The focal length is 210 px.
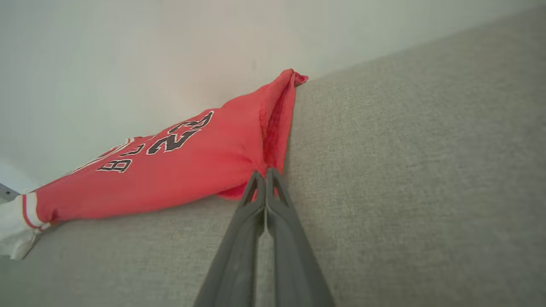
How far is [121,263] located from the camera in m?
0.146

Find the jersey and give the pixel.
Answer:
(192,171)

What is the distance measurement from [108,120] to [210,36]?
0.379m

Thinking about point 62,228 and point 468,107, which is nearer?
point 468,107

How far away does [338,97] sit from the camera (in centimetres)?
18.8

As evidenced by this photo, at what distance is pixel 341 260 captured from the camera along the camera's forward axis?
92mm

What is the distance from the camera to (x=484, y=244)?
0.245ft

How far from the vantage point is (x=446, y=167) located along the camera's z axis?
0.100m

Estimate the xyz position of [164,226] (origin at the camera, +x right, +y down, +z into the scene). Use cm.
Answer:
(-8.1, 4.2, 15.5)

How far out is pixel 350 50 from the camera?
0.359m

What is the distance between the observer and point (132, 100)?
0.492m

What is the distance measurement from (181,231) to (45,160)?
3.007ft

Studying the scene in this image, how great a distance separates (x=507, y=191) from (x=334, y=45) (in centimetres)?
35.5

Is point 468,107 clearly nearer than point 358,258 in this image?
No

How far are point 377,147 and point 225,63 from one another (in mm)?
375

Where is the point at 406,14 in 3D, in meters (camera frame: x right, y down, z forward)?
(0.207, -0.241, 0.313)

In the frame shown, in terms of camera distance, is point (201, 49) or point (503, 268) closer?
point (503, 268)

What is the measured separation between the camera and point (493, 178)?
0.088 meters
